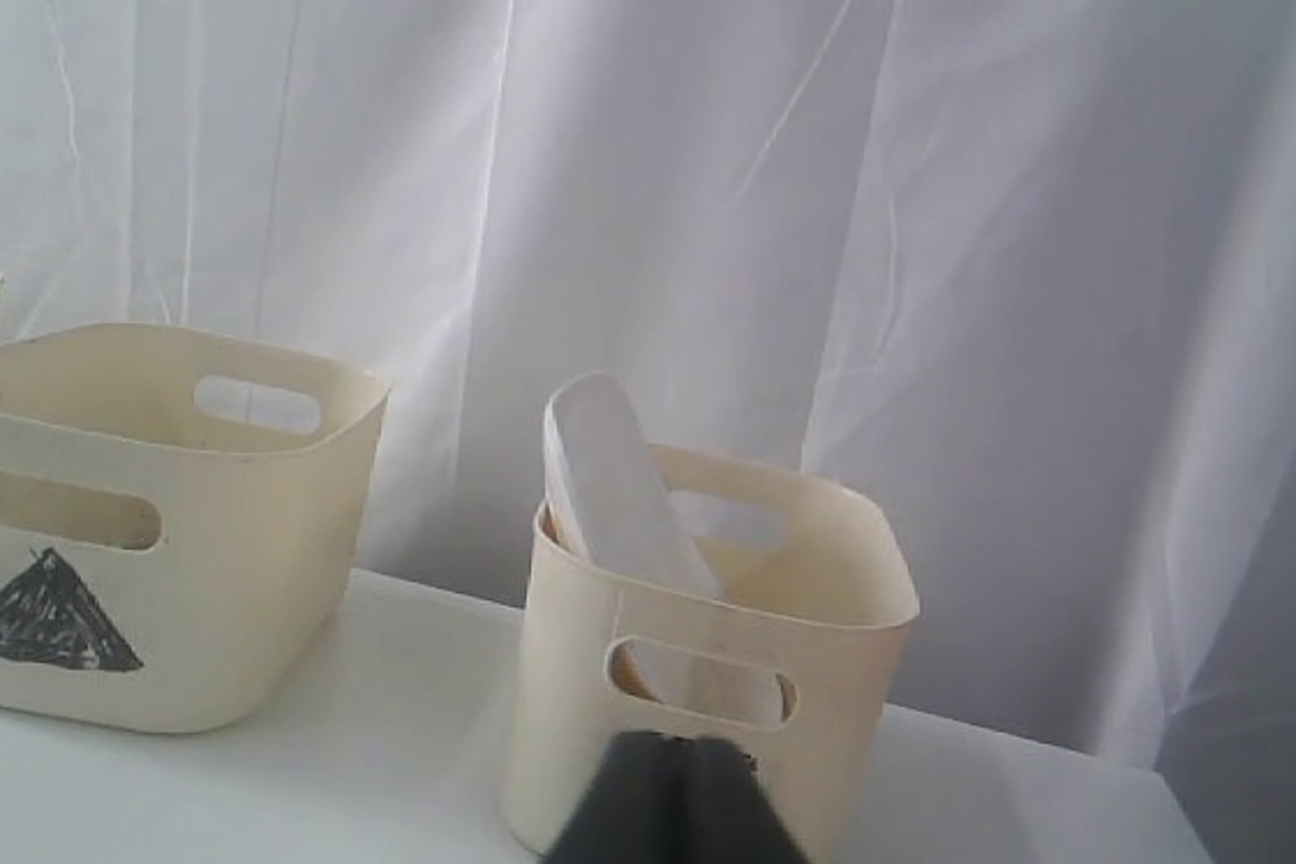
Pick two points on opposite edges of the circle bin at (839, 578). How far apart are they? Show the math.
Physical size ≈ 16.1 cm
Opposite edges: (523, 638), (888, 682)
Apparent size = √((888 − 523)² + (682 − 638)²) = 368 px
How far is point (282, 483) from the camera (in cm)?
53.1
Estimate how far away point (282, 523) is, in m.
0.545
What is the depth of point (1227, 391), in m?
0.717
